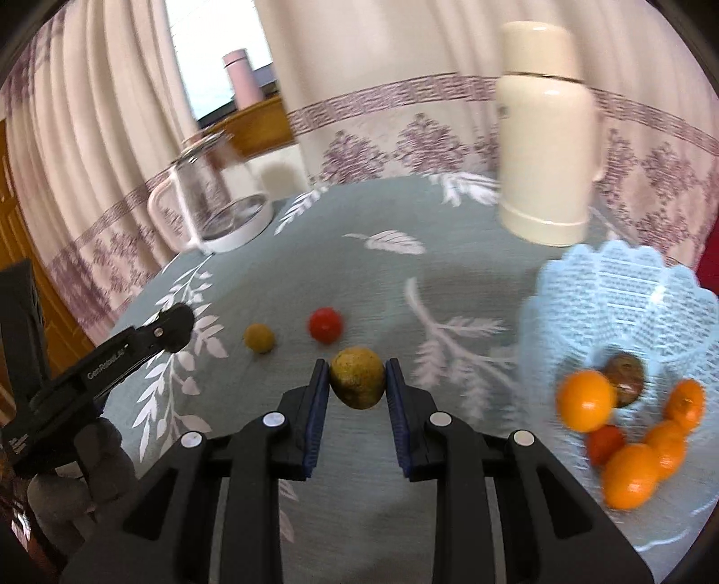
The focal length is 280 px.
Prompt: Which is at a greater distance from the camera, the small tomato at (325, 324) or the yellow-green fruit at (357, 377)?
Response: The small tomato is farther.

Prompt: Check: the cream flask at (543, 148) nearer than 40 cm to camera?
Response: yes

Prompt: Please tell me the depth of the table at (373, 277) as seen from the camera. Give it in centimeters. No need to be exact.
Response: Estimated at 27 cm.

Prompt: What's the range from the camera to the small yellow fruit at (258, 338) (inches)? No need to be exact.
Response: It's roughly 9 in from the lens.

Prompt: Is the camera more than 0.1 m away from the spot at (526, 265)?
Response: yes

